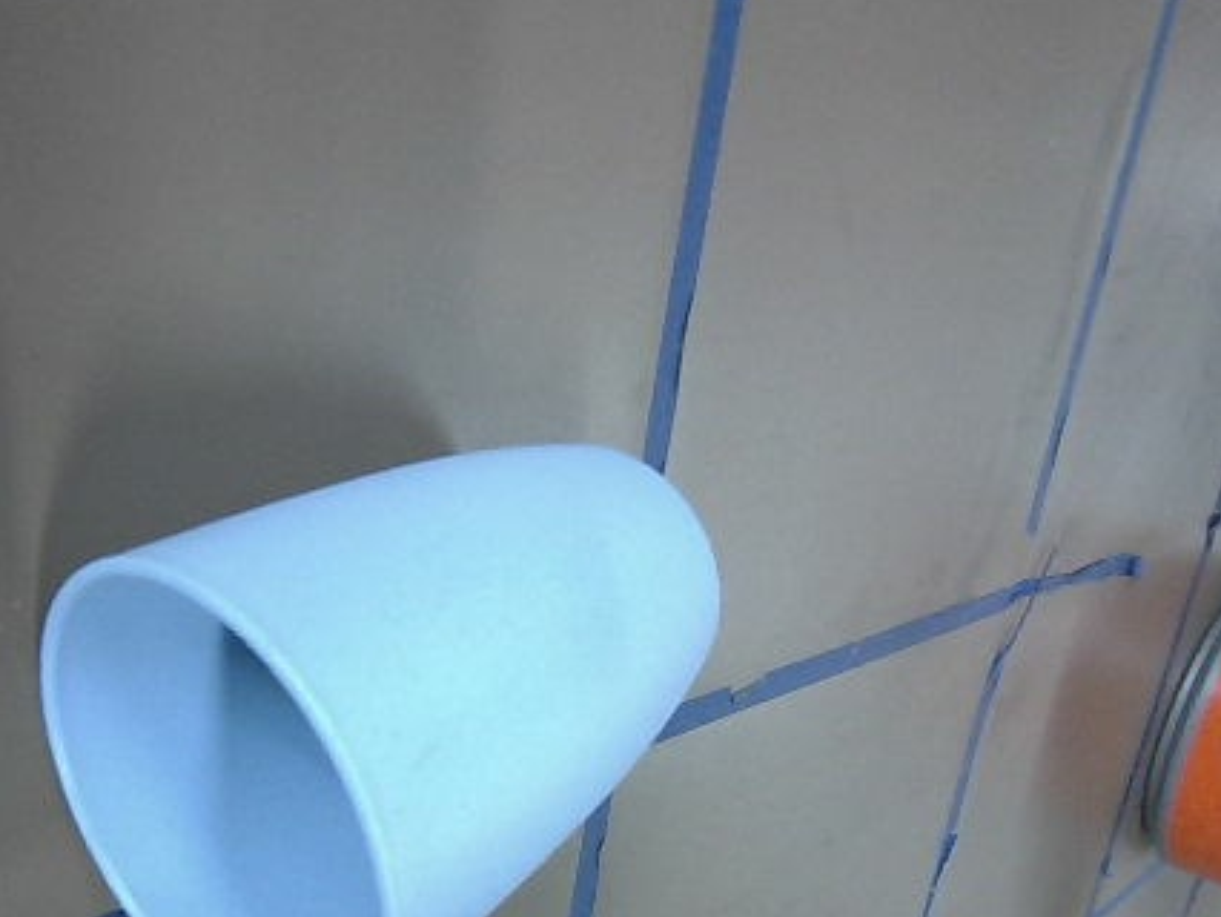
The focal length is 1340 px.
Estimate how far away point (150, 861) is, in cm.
22.1
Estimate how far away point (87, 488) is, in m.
0.210
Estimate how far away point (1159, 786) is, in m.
0.728
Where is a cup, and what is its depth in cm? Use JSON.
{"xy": [342, 703], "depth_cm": 16.6}
